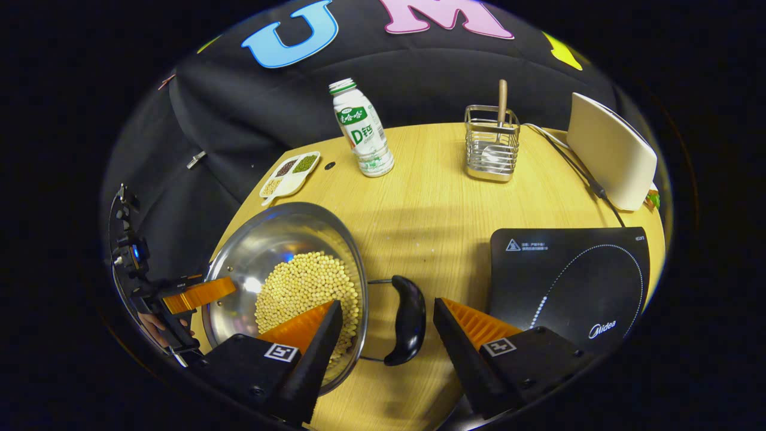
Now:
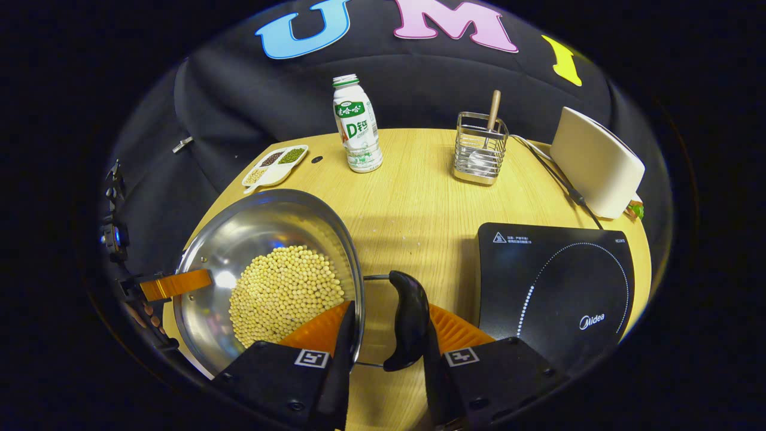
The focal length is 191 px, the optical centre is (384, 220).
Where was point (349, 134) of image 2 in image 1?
[356, 140]
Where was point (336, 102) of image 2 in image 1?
[337, 109]
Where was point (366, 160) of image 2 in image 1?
[377, 165]
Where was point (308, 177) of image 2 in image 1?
[322, 185]
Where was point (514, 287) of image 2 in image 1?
[526, 300]
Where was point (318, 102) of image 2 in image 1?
[324, 106]
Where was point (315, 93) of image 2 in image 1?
[320, 97]
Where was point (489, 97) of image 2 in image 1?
[496, 87]
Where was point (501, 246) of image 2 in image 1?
[514, 254]
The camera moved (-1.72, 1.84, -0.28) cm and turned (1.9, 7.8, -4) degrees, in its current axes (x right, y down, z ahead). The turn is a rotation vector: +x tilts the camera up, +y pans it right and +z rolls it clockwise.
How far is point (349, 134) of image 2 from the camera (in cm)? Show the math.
Same point in image 1: (356, 140)
Lens distortion: too large to triangulate
Depth ≈ 27.7 cm
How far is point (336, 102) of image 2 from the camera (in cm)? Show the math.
Same point in image 1: (337, 109)
Lens distortion: too large to triangulate
Depth ≈ 23.5 cm
